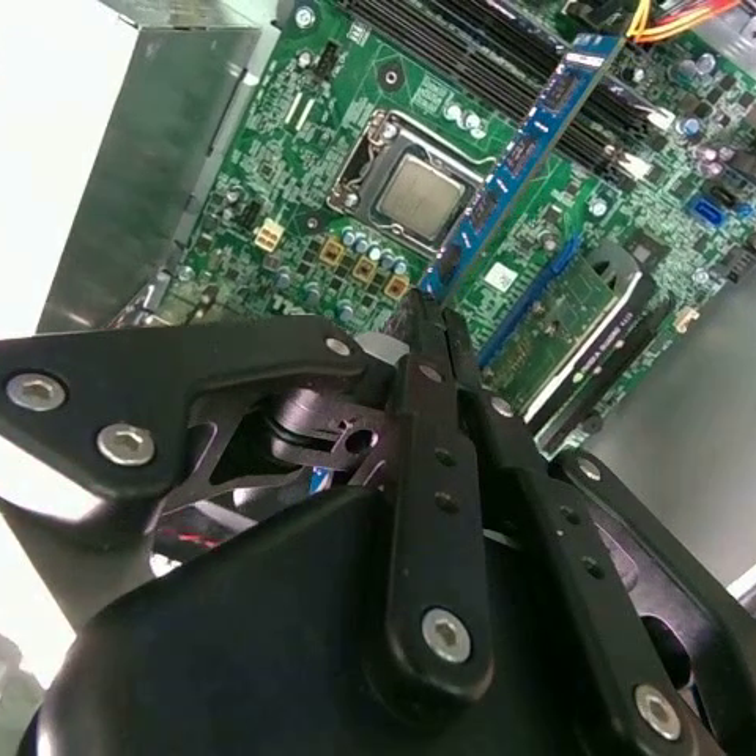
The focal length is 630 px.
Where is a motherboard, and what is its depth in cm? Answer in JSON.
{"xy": [389, 103], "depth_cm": 27.7}
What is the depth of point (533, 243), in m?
0.31
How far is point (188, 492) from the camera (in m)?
0.10
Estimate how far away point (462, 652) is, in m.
0.07
